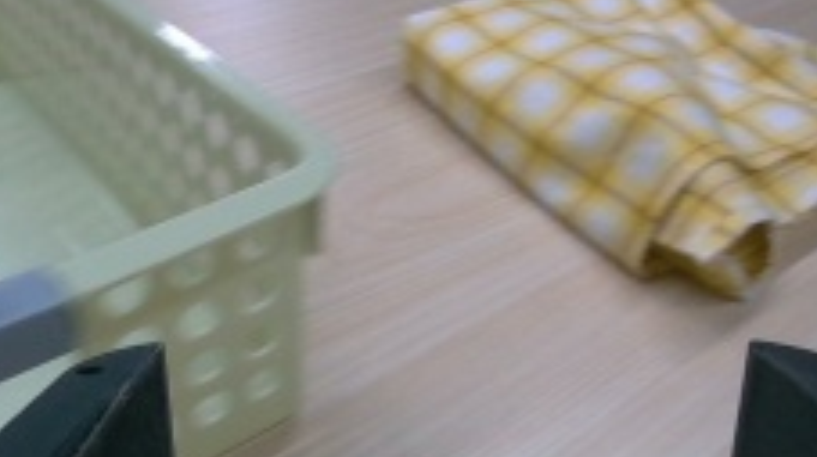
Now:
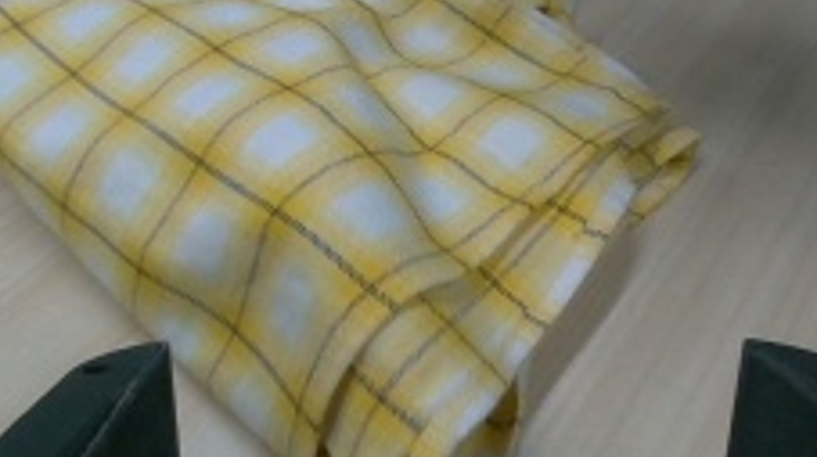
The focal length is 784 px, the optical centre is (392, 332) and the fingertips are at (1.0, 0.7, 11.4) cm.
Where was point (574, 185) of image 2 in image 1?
out of view
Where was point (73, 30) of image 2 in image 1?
[501, 23]
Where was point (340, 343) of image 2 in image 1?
[680, 171]
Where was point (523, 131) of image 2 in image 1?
[792, 114]
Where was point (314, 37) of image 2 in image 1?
[657, 43]
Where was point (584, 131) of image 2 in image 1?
out of view
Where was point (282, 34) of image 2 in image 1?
[636, 38]
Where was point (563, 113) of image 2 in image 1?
out of view
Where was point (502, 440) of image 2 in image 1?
[761, 269]
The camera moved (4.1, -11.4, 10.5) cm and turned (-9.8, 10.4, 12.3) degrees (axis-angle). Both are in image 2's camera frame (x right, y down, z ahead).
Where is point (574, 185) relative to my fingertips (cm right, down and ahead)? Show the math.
Same point in image 1: out of view, so can't triangulate
Depth ~ 20.3 cm
Right of the camera = (x - centre x) * depth / focal length = (574 - 392) * 20.3 / 784 = 4.7 cm
Down from the camera = (y - centre y) * depth / focal length = (185 - 332) * 20.3 / 784 = -3.8 cm
Offset = (right, down, depth) - fingertips = (4.7, -3.8, 20.3) - (1.0, 0.7, 11.4) = (3.7, -4.5, 8.9) cm
Between the fingers? no
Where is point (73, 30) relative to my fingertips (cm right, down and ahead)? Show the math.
Same point in image 1: (501, 23)
Lens distortion: small
Corrected for the turn = (501, 23) rotated by (9.8, -10.4, -12.3) degrees = (272, -146)
Shift in x = 272 - 73 = 199 px
Pixels from centre = 272 - 392 = -120 px
Depth = (focal length * move right - pixels from centre * move ahead) / shift = (784 * 4.1 - (-120) * 10.5) / 199 = (3214.4 - (-1260)) / 199 = 4474.4 / 199 = 22.5 cm
Right of the camera = (x - centre x) * depth / focal length = (73 - 392) * 22.5 / 784 = -9.2 cm
Down from the camera = (y - centre y) * depth / focal length = (30 - 332) * 22.5 / 784 = -8.7 cm
Offset = (right, down, depth) - fingertips = (-9.2, -8.7, 22.5) - (1.0, 0.7, 11.4) = (-10.2, -9.4, 11.1) cm
Between the fingers? no
